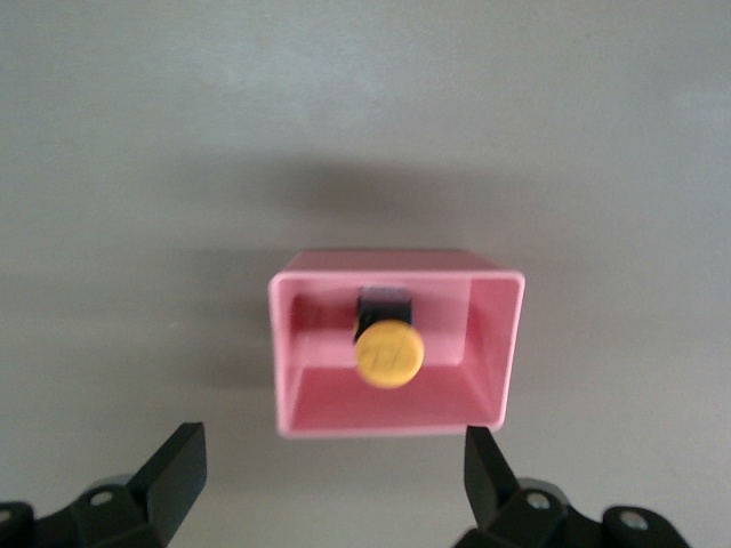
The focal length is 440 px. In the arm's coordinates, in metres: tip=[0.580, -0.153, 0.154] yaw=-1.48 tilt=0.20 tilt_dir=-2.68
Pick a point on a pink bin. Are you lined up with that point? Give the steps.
Pink bin: at (465, 299)
Where the gripper would land: (334, 291)
Gap right in the image ≈ 0.097 m
Gap up in the image ≈ -0.011 m
Image right, in the arm's axes = (cos(yaw), sin(yaw)) = (cos(-1.48), sin(-1.48)) = (0.091, -0.996)
Image up, in the arm's axes = (-sin(yaw), cos(yaw)) = (0.996, 0.091)
Move = gap right × image right + gap up × image up = 0.097 × (0.091, -0.996) + (-0.011) × (0.996, 0.091) = (-0.002, -0.098) m
New position = tip + move = (0.580, -0.153) + (-0.002, -0.098) = (0.578, -0.251) m
Distance to move = √((-0.002)² + (-0.098)²) = 0.098 m
Lined up (within 0.02 m)? 0.098 ≥ 0.02, so no
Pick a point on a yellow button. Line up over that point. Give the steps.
Yellow button: at (390, 348)
Where the gripper would land: (334, 291)
Gap right in the image ≈ 0.031 m
Gap up in the image ≈ -0.007 m
Image right, in the arm's axes = (cos(yaw), sin(yaw)) = (cos(-1.48), sin(-1.48)) = (0.091, -0.996)
Image up, in the arm's axes = (-sin(yaw), cos(yaw)) = (0.996, 0.091)
Move = gap right × image right + gap up × image up = 0.031 × (0.091, -0.996) + (-0.007) × (0.996, 0.091) = (-0.004, -0.032) m
New position = tip + move = (0.580, -0.153) + (-0.004, -0.032) = (0.576, -0.185) m
Distance to move = √((-0.004)² + (-0.032)²) = 0.032 m
Lined up before the move (within 0.02 m)? 0.032 ≥ 0.02, so no
